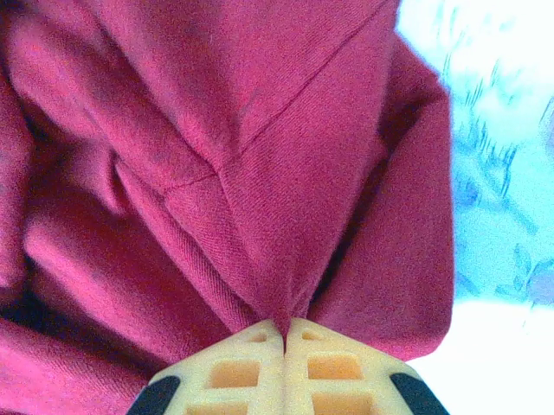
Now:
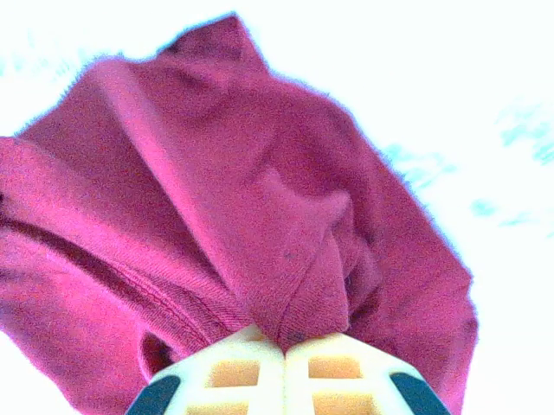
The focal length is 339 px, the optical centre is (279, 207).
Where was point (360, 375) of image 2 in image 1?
on the gripper
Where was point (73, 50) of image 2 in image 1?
out of view
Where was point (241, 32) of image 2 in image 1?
out of view
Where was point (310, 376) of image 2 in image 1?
on the gripper
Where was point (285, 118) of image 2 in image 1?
out of view
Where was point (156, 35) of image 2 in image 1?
out of view
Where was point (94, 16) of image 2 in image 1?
out of view
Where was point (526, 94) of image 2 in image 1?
out of view
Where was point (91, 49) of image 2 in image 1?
out of view
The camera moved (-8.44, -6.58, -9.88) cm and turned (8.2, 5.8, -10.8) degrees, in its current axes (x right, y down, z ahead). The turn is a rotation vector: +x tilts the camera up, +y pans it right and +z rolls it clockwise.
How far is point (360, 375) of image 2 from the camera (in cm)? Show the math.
Match in image 1: it moves with the camera, so can't triangulate
Depth ≈ 6.9 cm
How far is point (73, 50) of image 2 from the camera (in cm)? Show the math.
Match in image 1: out of view, so can't triangulate
Depth ≈ 31.8 cm
